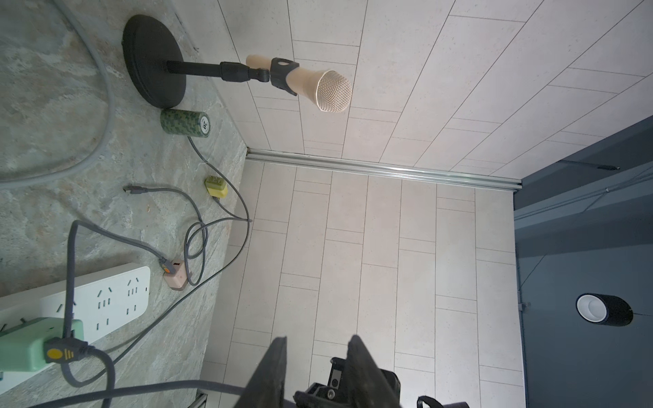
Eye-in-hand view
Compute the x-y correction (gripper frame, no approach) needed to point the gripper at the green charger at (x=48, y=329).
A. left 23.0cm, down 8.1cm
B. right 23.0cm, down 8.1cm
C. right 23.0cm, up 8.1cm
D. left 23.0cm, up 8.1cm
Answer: A. left 23.0cm, down 8.1cm
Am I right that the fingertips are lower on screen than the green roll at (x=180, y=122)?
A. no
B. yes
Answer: B. yes
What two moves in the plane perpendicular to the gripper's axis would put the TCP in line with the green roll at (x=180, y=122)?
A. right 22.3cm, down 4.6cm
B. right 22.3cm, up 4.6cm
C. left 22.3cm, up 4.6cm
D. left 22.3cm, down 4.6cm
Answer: C. left 22.3cm, up 4.6cm
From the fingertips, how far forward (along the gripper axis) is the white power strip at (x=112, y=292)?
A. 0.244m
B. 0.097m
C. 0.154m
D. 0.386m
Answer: C. 0.154m
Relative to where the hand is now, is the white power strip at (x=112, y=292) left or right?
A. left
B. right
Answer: A. left
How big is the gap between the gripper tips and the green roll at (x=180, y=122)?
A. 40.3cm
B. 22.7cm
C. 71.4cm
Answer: A. 40.3cm
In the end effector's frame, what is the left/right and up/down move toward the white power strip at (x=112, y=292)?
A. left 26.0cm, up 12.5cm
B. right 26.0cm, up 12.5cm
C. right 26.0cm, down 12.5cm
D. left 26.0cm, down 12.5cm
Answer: D. left 26.0cm, down 12.5cm
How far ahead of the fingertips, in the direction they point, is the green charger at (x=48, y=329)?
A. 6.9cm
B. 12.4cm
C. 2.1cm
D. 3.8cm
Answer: A. 6.9cm
